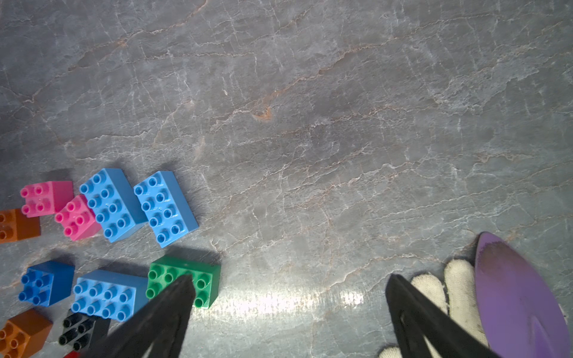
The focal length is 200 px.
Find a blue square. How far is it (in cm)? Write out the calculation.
Pixel: (158, 191)
Opposite edges: (150, 176), (180, 238)
Size in pixels = √((180 - 150)² + (238 - 176)²) = 69 px
Real size ≈ 6.3 cm
Distance = focal length × real size / size in pixels = 200 × 6.3 / 69 = 18.3 cm
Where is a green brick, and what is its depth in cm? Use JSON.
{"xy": [168, 267], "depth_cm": 19.4}
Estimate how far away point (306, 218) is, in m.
0.201
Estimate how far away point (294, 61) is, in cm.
20.6
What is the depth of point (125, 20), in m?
0.221
